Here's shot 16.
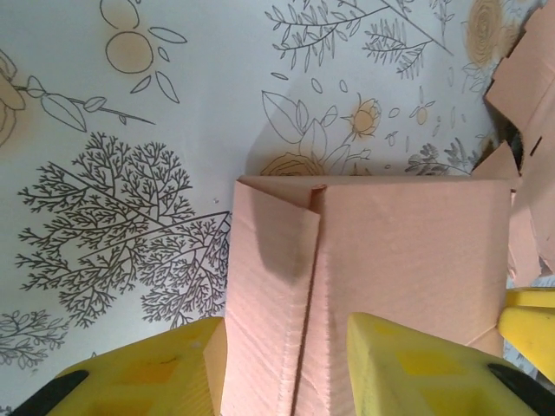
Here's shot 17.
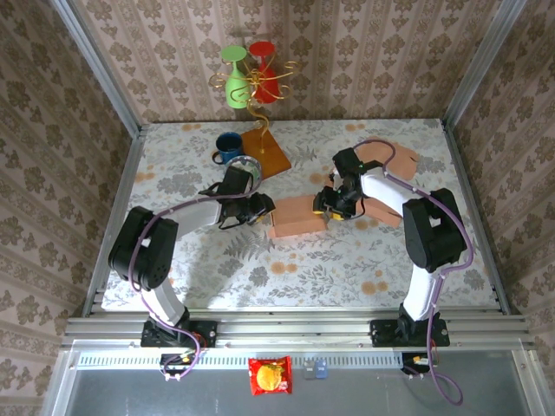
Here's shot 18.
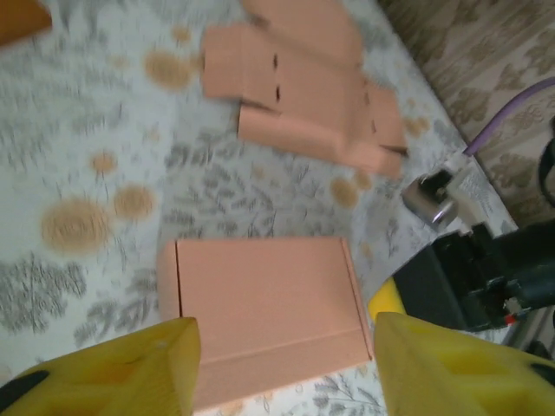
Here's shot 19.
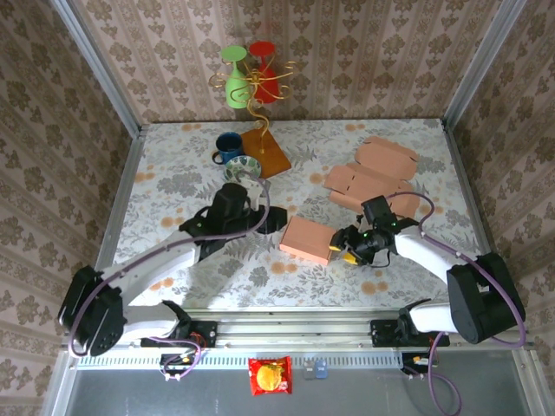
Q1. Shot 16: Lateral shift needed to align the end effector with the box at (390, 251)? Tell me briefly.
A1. It comes to 3.7 cm right.

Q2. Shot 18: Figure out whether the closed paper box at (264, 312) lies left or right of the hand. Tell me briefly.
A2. Confirmed: left.

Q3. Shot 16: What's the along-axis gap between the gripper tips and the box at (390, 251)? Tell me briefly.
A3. 3.2 cm more.

